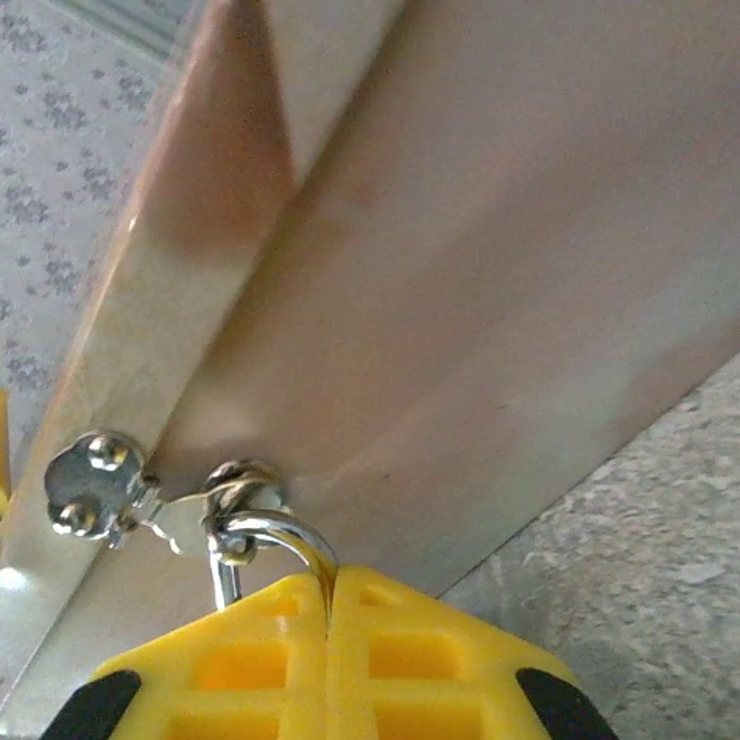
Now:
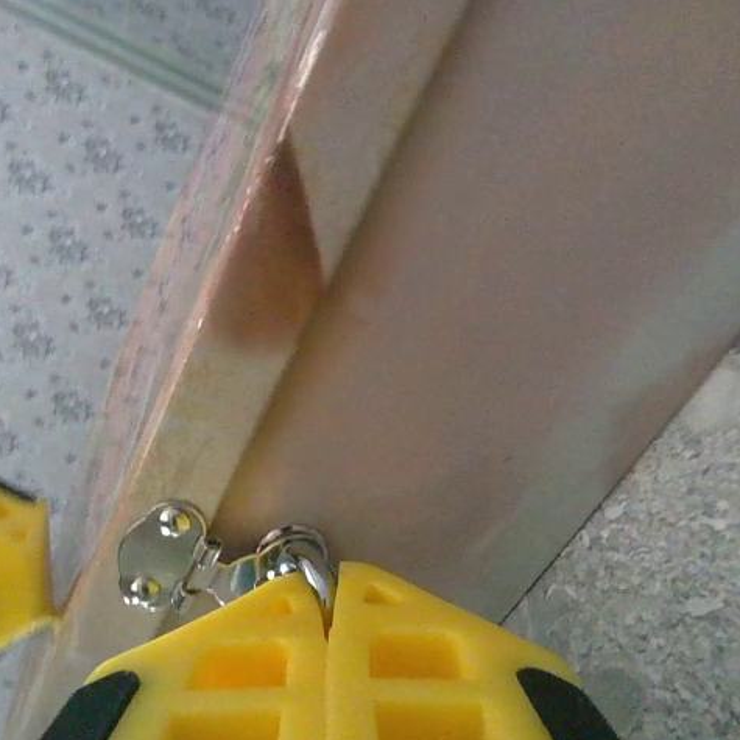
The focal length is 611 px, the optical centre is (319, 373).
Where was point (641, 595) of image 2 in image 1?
[628, 562]
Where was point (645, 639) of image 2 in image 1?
[633, 609]
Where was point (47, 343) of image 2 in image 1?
[3, 307]
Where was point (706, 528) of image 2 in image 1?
[705, 488]
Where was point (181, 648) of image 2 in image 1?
on the gripper
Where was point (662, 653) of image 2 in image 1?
[652, 624]
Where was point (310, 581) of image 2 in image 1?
moved
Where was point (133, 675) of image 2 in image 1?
on the gripper
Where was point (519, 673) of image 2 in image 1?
on the gripper
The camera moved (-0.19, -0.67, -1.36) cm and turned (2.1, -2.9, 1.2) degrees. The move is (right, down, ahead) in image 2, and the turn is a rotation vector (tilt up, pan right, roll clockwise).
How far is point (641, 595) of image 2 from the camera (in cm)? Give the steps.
Match in image 1: (628, 562)
Lens distortion: small
Corrected for the turn = (628, 562) rotated by (-2.1, 2.9, -1.2) degrees = (676, 585)
Parallax in x = 676 - 641 = 35 px
Pixels from centre = 676 - 319 = 357 px
Depth = (focal length * move right - pixels from centre * move ahead) / parallax = (611 * (-0.19) - 357 * (-1.36)) / 35 = (-116.09 - (-485.52)) / 35 = 369.43 / 35 = 10.6 cm
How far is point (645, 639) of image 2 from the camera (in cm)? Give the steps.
Match in image 1: (633, 609)
Lens distortion: small
Corrected for the turn = (633, 609) rotated by (-2.1, 2.9, -1.2) degrees = (684, 635)
Parallax in x = 684 - 645 = 39 px
Pixels from centre = 684 - 319 = 365 px
Depth = (focal length * move right - pixels from centre * move ahead) / parallax = (611 * (-0.19) - 365 * (-1.36)) / 39 = (-116.09 - (-496.4)) / 39 = 380.31 / 39 = 9.8 cm
